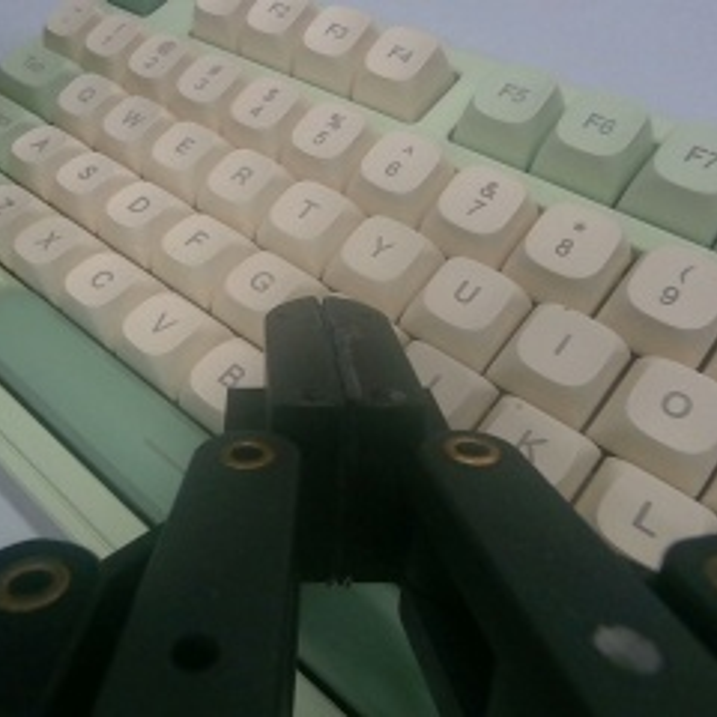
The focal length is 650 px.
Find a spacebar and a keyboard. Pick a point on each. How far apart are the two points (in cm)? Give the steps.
Spacebar: pixel (126, 431), depth ≈ 11.4 cm
Keyboard: pixel (210, 159), depth ≈ 14.7 cm
Difference across the image ≈ 5.9 cm
Depth difference = 14.7 - 11.4 = 3.3 cm
Straight-line distance = √(difference across the image² + depth difference²) = √(5.9² + 3.3²) = 6.8 cm
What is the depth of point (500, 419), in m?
0.103
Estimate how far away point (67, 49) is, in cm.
18.0
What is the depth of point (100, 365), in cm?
12.4
